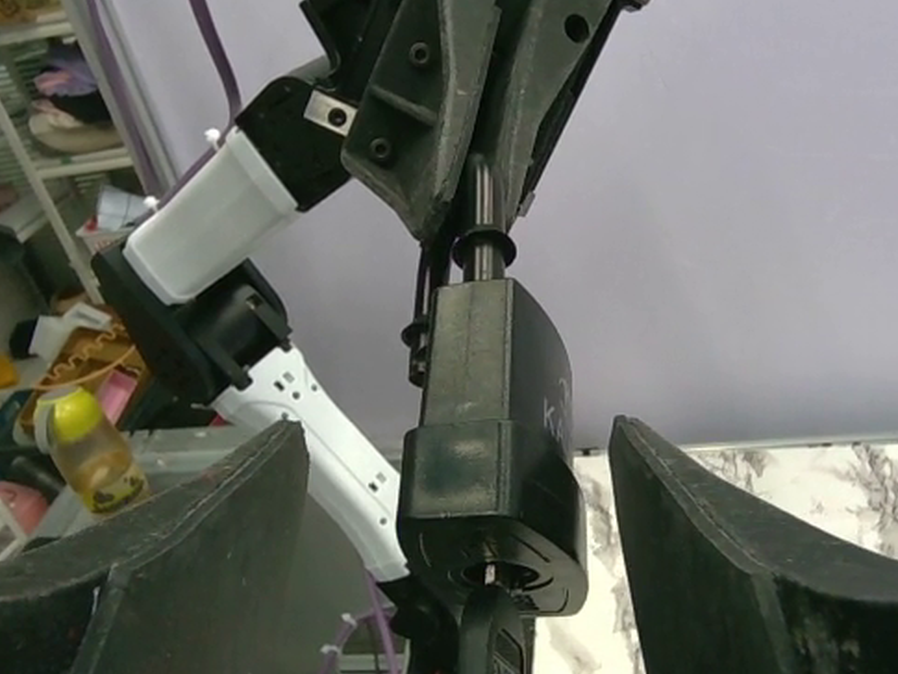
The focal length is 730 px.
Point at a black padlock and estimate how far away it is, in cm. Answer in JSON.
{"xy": [489, 504], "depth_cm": 10.6}
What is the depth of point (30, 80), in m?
2.207
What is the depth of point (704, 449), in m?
0.835
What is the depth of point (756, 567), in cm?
7.2
